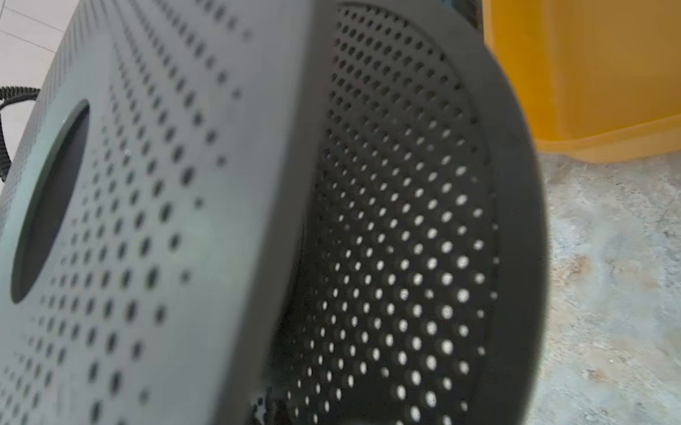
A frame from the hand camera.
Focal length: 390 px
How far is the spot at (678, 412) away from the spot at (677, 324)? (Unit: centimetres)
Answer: 4.2
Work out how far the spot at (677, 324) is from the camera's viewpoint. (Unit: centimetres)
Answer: 25.7
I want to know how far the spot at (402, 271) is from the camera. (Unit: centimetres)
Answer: 10.5
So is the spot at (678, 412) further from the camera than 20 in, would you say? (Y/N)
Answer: N
